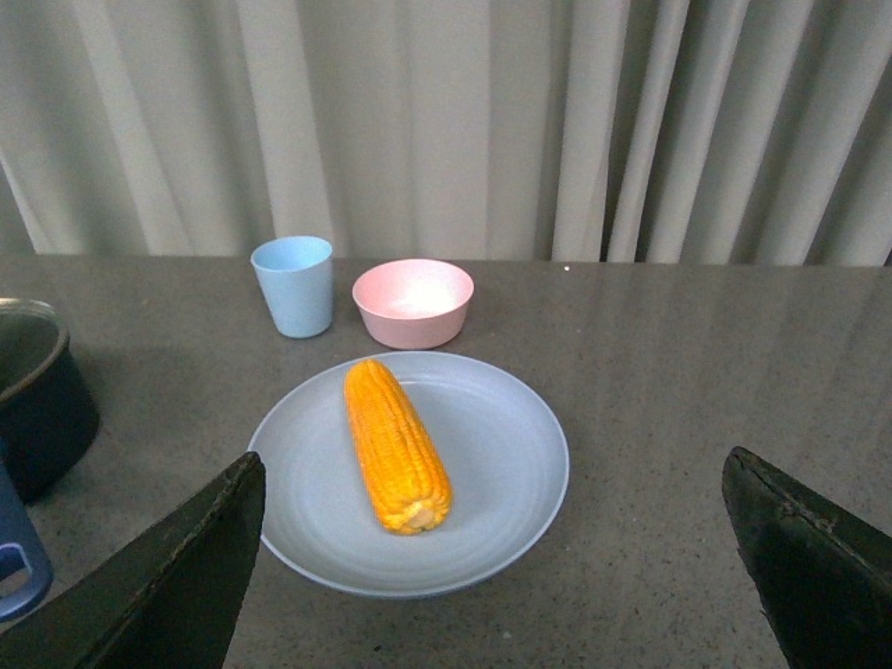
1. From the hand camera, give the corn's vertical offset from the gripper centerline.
Down by 18 centimetres
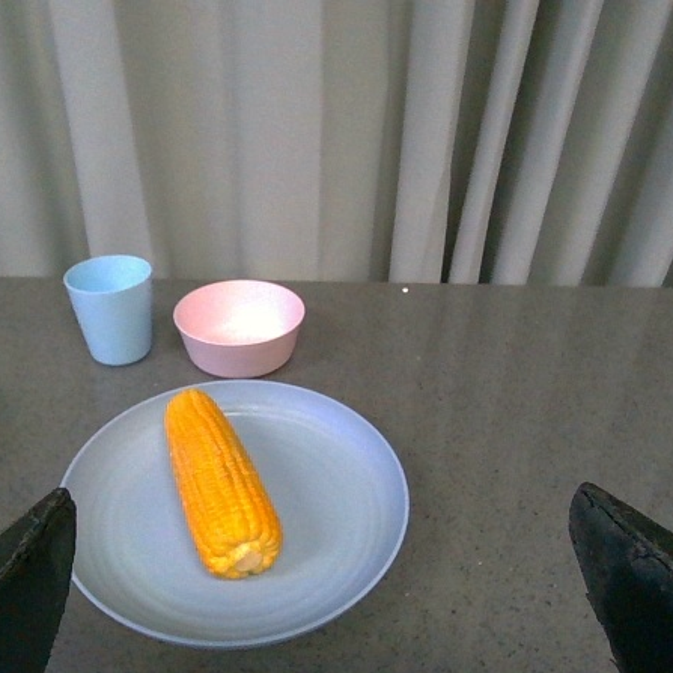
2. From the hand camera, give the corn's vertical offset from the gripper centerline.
Down by 18 centimetres
